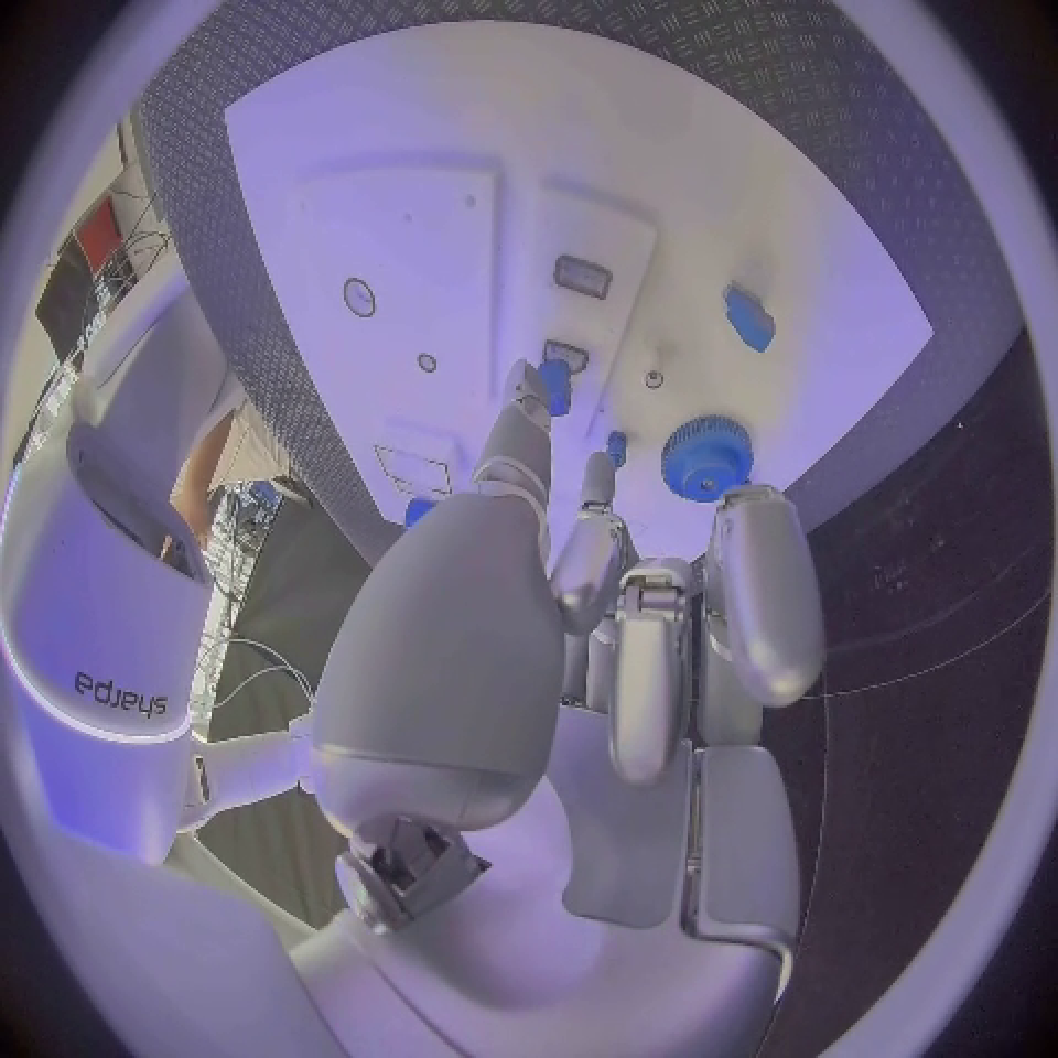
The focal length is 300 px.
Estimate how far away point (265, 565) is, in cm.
90.9
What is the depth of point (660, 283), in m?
0.110
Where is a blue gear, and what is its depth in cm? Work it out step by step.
Pixel: (706, 457)
Opposite edges: (707, 417), (707, 501)
Apparent size = 501 − 417 = 84 px
Actual size ≈ 4.6 cm
Depth = focal length × actual size / apparent size = 300 × 4.6 / 84 = 16.4 cm
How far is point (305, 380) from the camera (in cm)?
20.3
